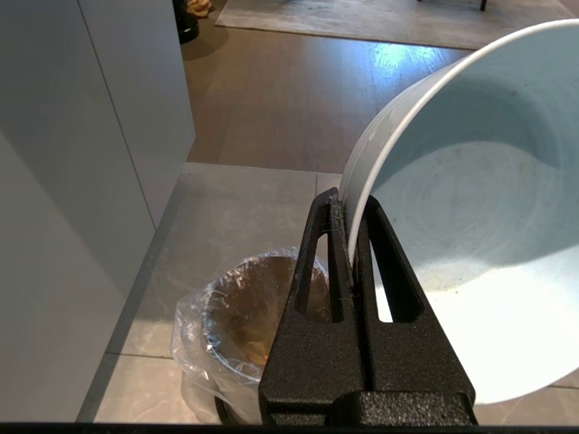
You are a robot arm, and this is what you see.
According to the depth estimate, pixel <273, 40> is 71.4 inches from the camera.
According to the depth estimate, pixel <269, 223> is 40.6 inches from the camera.
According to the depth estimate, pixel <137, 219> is 30.3 inches from the camera.
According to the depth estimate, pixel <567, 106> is 6.5 inches from the camera.
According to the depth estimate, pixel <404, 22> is 80.2 inches from the camera.
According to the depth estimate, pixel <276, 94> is 58.4 inches from the camera.
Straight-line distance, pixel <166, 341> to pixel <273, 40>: 58.2 inches.
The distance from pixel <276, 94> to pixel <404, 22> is 40.4 inches.
